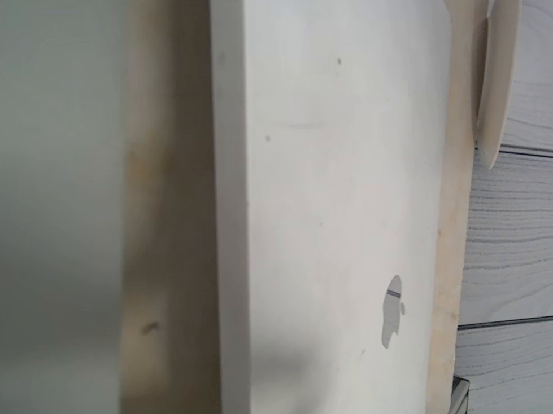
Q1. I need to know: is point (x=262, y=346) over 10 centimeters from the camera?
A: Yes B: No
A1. B

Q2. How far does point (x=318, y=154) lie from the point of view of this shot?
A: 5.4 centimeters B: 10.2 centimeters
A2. B

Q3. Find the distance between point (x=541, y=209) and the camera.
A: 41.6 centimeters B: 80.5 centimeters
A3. A

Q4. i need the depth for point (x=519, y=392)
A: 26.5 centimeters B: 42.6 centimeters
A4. B

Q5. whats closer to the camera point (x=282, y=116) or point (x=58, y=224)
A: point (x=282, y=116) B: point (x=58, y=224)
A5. B

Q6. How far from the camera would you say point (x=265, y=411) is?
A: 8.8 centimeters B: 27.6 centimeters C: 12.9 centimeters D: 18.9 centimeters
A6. A

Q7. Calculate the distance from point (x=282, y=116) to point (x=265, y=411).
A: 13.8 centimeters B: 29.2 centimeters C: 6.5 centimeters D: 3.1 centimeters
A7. C

